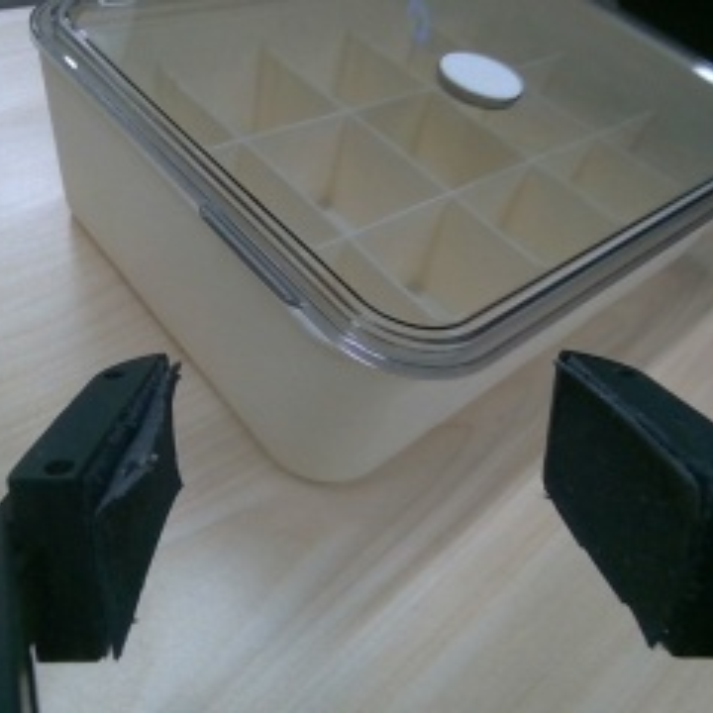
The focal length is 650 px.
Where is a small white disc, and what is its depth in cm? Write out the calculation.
Pixel: (476, 78)
Endpoints: (439, 64), (519, 96)
Size in the image = √((519 - 439)² + (96 - 64)²) = 86 px
Actual size ≈ 3.4 cm
Distance = focal length × actual size / size in the image = 650 × 3.4 / 86 = 25.7 cm
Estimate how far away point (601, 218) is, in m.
0.27
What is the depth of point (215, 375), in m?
0.22
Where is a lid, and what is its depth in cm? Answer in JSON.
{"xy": [432, 197], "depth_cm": 26.6}
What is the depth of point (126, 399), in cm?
8.5
